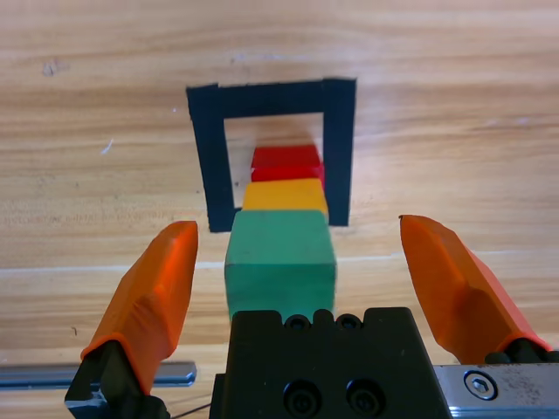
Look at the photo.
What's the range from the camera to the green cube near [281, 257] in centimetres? Measured from the camera, the green cube near [281, 257] is 12.4 cm away.
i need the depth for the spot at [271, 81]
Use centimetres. From the lens, the spot at [271, 81] is about 20.5 cm away.
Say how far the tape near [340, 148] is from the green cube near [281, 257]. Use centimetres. The distance separating the tape near [340, 148] and the green cube near [281, 257] is roughly 12.2 cm.
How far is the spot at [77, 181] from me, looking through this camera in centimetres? Seen from the camera, the spot at [77, 181] lies at a depth of 23.6 cm.
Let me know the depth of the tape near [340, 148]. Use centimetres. The distance from the camera to the tape near [340, 148] is 22.4 cm.
